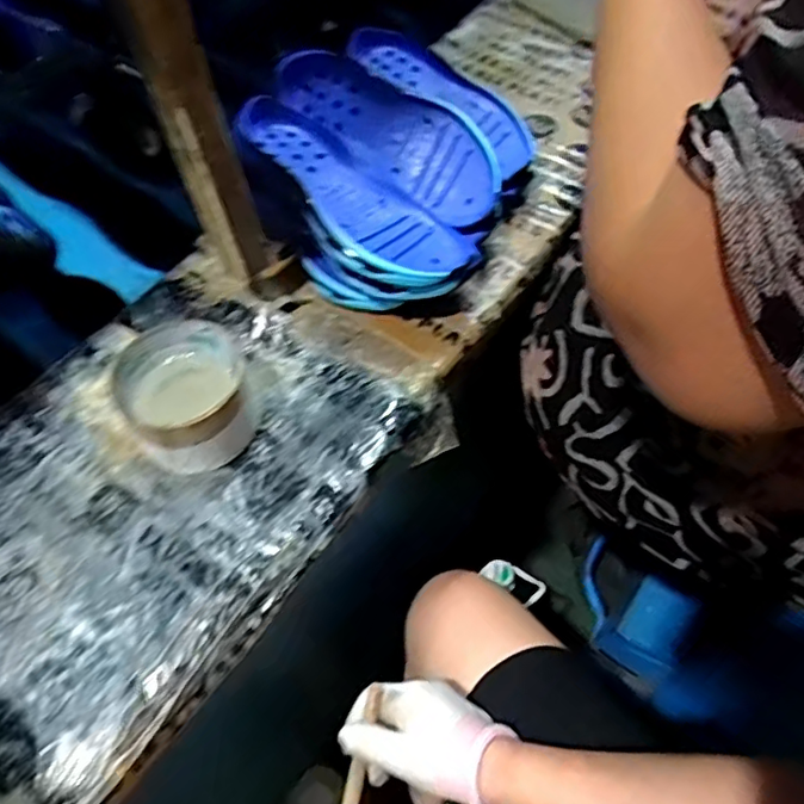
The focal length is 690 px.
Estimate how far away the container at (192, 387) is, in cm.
44.3
